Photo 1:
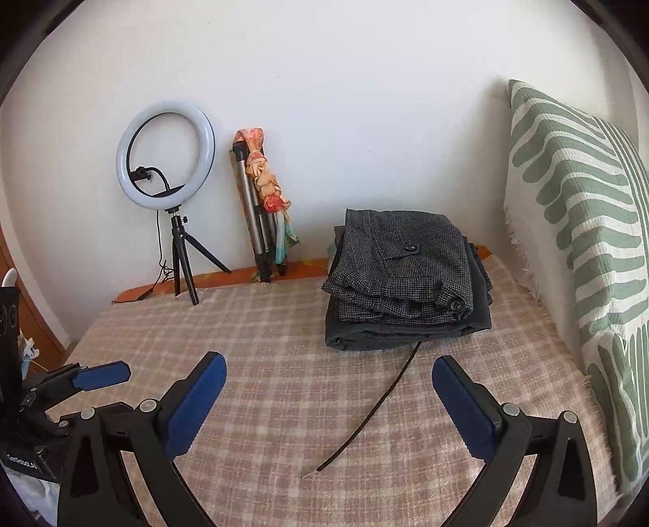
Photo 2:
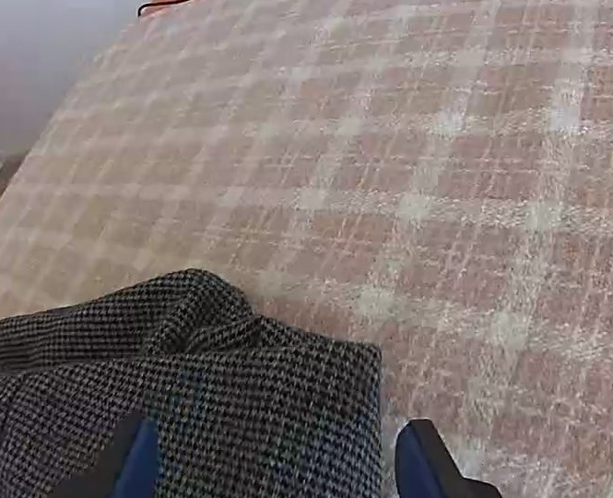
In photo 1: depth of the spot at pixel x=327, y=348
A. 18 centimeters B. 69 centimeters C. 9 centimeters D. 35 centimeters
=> D
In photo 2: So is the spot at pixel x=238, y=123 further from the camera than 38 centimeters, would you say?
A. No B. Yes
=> A
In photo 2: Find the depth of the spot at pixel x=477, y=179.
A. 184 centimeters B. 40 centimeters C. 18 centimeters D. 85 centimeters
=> C
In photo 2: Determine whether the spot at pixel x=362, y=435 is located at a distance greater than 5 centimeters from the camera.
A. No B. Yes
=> B
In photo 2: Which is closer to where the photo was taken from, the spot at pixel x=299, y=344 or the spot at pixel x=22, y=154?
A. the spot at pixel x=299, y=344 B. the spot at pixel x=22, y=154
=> A
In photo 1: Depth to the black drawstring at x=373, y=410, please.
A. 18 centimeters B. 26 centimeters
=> B
